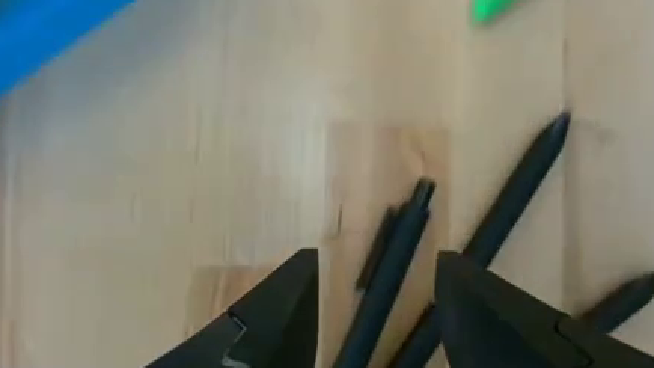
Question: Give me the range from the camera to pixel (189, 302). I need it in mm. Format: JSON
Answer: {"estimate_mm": 157}

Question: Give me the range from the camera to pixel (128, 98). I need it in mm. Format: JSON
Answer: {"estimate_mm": 157}

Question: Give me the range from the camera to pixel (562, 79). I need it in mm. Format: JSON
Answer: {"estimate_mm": 182}

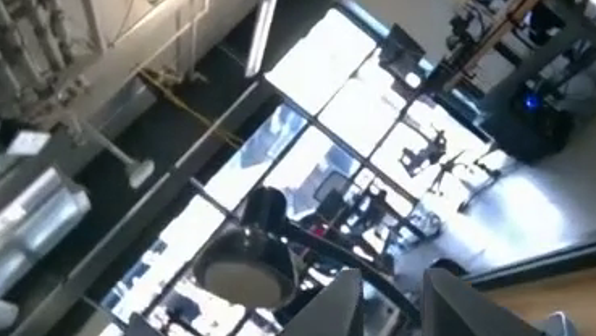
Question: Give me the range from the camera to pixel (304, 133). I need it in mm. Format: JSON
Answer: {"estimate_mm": 4342}

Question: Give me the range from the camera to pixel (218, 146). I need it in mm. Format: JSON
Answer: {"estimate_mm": 4266}

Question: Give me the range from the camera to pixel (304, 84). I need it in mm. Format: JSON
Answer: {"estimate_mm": 4428}

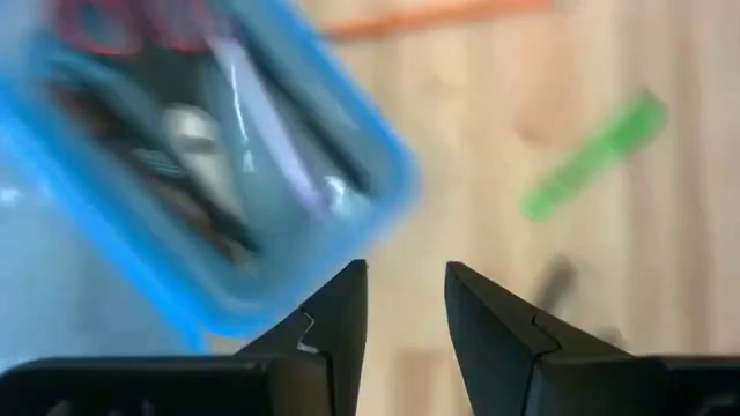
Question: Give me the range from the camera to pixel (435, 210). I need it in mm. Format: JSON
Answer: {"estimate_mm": 253}

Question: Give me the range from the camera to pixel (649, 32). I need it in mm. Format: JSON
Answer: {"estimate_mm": 296}

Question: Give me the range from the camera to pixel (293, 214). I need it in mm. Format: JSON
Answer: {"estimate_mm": 232}

